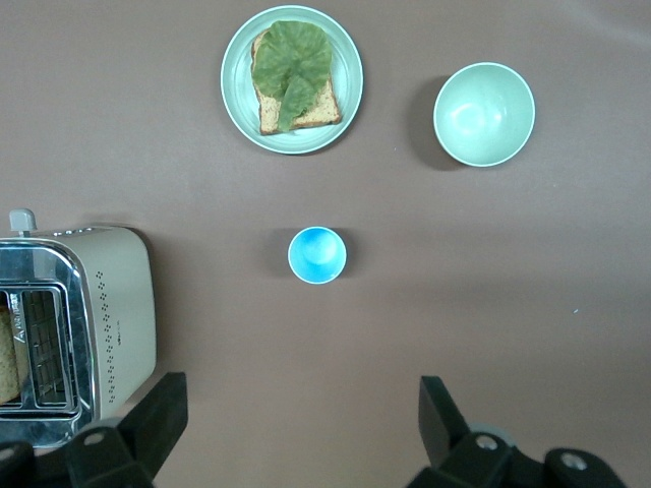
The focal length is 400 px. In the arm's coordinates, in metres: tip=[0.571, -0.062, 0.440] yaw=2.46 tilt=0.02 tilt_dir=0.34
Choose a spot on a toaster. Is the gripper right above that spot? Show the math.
Toaster: at (75, 285)
Spot straight below the gripper: (325, 259)
Error right in the image: about -0.271 m
Error up in the image: about -0.002 m
Image right, in the arm's axes = (cos(yaw), sin(yaw)) = (cos(2.46), sin(2.46)) = (-0.777, 0.630)
Image up, in the arm's axes = (-sin(yaw), cos(yaw)) = (-0.630, -0.777)
Move = error right * image right + error up * image up = -0.271 * (-0.777, 0.630) + (-0.002) * (-0.630, -0.777) = (0.212, -0.169) m
Goal = tip + move = (0.571, -0.062) + (0.212, -0.169) = (0.783, -0.231) m
Length of the move = sqrt(0.212^2 + (-0.169)^2) = 0.271 m
Lined up (within 0.02 m)? 0.271 >= 0.02, so no
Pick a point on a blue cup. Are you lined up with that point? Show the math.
Blue cup: at (317, 249)
Spot straight below the gripper: (325, 259)
Error right in the image: about -0.011 m
Error up in the image: about 0.015 m
Image right, in the arm's axes = (cos(yaw), sin(yaw)) = (cos(2.46), sin(2.46)) = (-0.777, 0.630)
Image up, in the arm's axes = (-sin(yaw), cos(yaw)) = (-0.630, -0.777)
Move = error right * image right + error up * image up = -0.011 * (-0.777, 0.630) + 0.015 * (-0.630, -0.777) = (-0.001, -0.019) m
Goal = tip + move = (0.571, -0.062) + (-0.001, -0.019) = (0.570, -0.081) m
Length of the move = sqrt((-0.001)^2 + (-0.019)^2) = 0.019 m
Lined up (within 0.02 m)? 0.019 < 0.02, so yes
